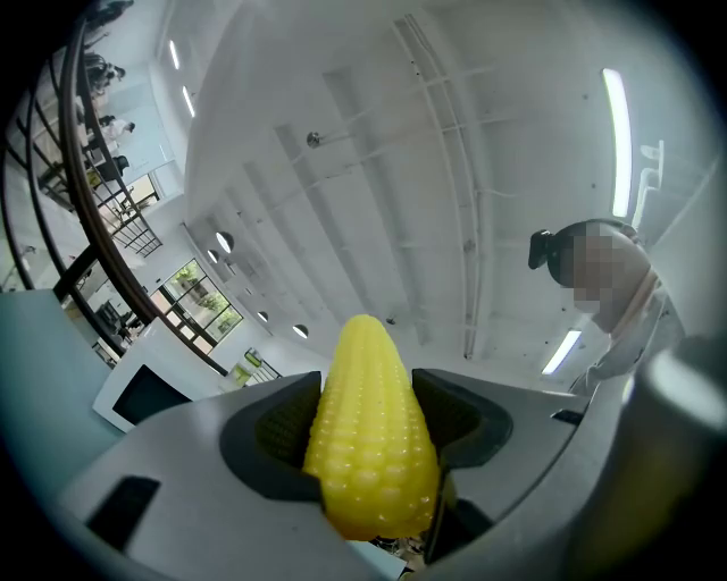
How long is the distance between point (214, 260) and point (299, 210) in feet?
12.592

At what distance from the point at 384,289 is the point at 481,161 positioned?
2923 mm

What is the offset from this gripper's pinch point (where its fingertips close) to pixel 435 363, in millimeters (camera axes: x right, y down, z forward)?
(1728, 1800, 3765)

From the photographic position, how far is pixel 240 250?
5312mm

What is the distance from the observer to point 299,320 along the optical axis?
6.566 meters

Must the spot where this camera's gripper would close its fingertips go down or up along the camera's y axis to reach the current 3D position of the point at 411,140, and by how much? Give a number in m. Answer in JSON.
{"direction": "up", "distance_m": 1.843}

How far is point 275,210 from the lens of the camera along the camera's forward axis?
3.692 metres

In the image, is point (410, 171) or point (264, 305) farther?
point (264, 305)

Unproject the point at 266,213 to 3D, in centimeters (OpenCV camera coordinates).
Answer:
(-245.9, -187.2, 372.0)

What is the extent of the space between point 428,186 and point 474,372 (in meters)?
3.896

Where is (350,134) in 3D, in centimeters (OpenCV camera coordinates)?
(-19.9, -206.6, 182.2)

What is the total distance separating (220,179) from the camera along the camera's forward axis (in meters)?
3.427

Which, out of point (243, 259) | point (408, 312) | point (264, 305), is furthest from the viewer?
point (264, 305)

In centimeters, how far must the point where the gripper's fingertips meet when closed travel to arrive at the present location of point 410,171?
248.7

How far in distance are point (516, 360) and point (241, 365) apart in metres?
4.591

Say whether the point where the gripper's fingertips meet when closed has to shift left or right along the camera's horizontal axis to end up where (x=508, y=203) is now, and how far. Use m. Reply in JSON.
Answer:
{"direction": "right", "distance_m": 1.616}

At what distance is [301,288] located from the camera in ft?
17.276

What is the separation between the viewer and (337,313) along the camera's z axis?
5.492 m

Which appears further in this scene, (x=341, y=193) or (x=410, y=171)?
(x=341, y=193)

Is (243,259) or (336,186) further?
(243,259)

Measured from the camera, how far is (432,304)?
3323 millimetres

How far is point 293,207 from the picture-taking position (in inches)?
134.79

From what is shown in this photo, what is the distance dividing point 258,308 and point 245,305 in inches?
20.27

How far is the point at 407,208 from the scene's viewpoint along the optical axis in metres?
2.338

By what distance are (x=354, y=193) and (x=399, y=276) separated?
1.644 metres

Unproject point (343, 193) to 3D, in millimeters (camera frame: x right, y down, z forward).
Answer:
(-374, -1648, 2714)

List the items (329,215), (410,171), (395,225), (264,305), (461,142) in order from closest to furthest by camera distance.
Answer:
(461,142)
(410,171)
(395,225)
(329,215)
(264,305)
